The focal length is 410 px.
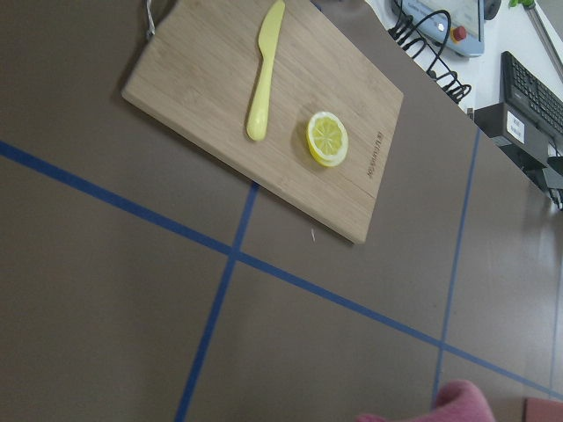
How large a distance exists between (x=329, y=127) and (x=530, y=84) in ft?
2.974

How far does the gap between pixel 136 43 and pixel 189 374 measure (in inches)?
12.61

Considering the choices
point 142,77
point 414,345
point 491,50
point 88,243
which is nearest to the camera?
point 88,243

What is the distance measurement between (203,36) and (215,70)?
0.116 feet

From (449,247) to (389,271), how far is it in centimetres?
15.3

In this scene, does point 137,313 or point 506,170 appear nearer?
point 137,313

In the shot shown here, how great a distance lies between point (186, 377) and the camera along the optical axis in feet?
1.280

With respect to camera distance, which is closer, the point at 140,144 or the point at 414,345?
the point at 140,144

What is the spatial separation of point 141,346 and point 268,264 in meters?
0.156

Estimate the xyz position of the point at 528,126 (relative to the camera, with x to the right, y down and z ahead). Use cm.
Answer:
(58.3, -20.7, 96.6)

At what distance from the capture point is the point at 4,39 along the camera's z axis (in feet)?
1.070

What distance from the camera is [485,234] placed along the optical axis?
2.414 ft

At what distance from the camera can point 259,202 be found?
1.498 ft

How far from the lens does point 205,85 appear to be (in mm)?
411

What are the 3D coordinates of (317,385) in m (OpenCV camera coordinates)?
(0.041, 0.203, 0.482)

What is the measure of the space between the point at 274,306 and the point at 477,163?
0.498 meters

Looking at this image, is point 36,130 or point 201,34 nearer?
point 36,130

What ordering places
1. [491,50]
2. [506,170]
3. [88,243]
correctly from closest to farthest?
[88,243] < [506,170] < [491,50]

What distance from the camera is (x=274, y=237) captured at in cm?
46.5

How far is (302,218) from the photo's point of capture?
49.1 centimetres

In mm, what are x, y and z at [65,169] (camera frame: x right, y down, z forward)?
(-182, -37, 345)

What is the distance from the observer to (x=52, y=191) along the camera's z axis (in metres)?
0.338

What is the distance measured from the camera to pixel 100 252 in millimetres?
355
